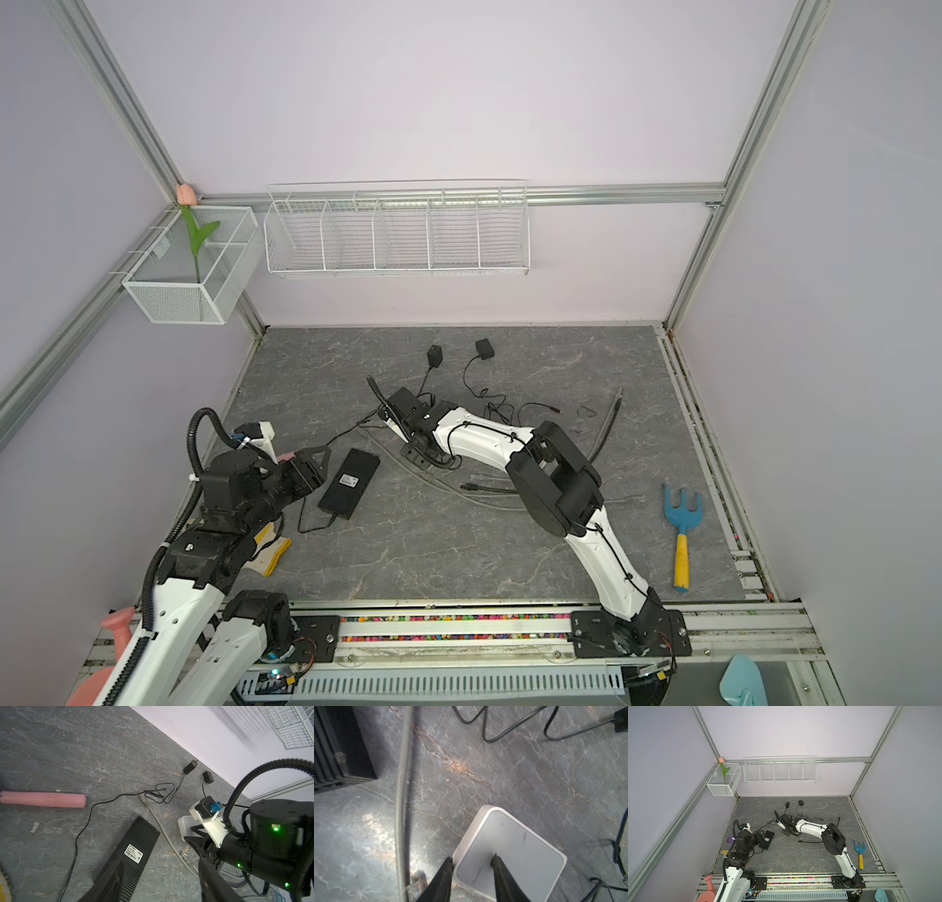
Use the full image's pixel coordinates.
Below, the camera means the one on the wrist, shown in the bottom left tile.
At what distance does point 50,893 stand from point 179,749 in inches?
22.27

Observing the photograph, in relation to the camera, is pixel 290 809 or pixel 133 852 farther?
pixel 133 852

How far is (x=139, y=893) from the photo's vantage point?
226 mm

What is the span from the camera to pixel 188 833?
0.323 metres

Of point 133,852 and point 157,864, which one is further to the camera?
point 157,864

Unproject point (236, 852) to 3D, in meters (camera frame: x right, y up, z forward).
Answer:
(0.141, -0.085, 0.202)

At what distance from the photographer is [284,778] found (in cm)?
64.8

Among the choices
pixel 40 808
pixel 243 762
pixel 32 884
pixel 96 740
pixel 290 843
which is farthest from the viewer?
pixel 243 762

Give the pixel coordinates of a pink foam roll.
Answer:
(42, 799)

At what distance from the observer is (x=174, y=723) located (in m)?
0.484

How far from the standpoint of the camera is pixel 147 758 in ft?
1.255

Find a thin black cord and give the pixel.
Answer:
[88,822]

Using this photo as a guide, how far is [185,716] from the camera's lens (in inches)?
18.18

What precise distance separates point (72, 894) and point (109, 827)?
4.38 inches

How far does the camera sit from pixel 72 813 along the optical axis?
8.45 inches

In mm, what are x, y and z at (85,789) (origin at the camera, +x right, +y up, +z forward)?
(-162, 27, 243)

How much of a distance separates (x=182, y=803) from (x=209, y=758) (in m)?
0.355

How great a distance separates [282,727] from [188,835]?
1.350 feet

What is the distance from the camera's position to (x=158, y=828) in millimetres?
303
